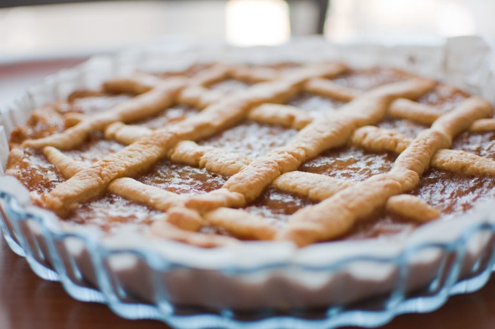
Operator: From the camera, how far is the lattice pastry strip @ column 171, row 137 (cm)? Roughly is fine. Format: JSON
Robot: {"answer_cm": 38}
